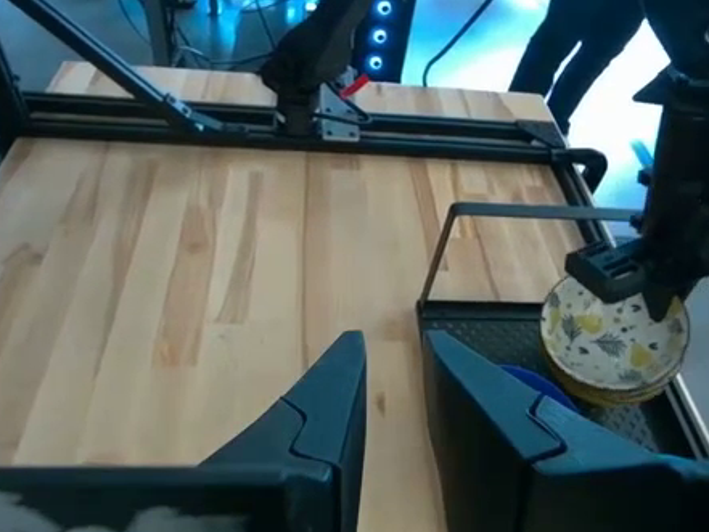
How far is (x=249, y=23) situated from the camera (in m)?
2.65

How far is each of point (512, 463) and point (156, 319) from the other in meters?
0.50

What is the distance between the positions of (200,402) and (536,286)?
1.265 feet

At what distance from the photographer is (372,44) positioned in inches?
92.03

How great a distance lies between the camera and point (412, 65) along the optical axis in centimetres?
267.2

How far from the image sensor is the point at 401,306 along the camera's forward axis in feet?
1.84

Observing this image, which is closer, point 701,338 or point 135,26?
point 701,338

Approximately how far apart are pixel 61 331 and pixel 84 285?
58 millimetres

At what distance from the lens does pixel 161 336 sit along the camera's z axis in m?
0.51

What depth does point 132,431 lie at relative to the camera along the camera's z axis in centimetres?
44.4

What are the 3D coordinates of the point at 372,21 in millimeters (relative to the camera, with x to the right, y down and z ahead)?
(76, -1056, 2265)

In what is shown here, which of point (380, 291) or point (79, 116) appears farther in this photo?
point (79, 116)

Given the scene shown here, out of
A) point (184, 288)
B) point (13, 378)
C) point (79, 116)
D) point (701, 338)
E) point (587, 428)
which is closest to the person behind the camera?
point (587, 428)

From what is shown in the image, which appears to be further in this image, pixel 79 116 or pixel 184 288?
pixel 79 116

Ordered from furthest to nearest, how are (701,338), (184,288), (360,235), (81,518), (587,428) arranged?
(701,338)
(360,235)
(184,288)
(587,428)
(81,518)

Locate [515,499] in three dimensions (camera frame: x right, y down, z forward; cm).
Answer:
(2.0, 2.9, 6.6)

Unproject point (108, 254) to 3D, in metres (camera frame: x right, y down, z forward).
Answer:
(-0.266, -0.012, 0.565)

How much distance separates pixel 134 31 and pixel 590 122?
2.25 meters

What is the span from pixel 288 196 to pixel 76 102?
1.067 feet

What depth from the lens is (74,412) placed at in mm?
449

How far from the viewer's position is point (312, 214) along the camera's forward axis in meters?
0.64

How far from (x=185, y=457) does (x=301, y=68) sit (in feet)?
1.46

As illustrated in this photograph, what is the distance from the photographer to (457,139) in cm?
75.5
